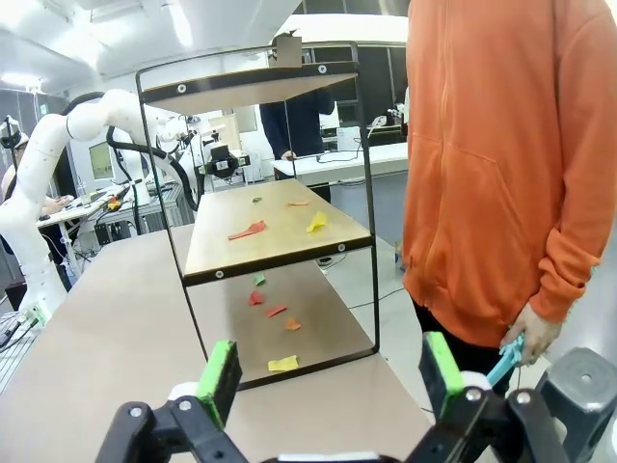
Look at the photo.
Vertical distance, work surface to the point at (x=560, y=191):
159 millimetres
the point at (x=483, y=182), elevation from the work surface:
171 millimetres
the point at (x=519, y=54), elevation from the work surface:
369 millimetres
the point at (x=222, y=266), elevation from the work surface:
162 millimetres
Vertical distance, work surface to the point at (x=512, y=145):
230 millimetres
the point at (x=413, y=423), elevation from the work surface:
0 millimetres
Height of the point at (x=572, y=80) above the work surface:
332 millimetres
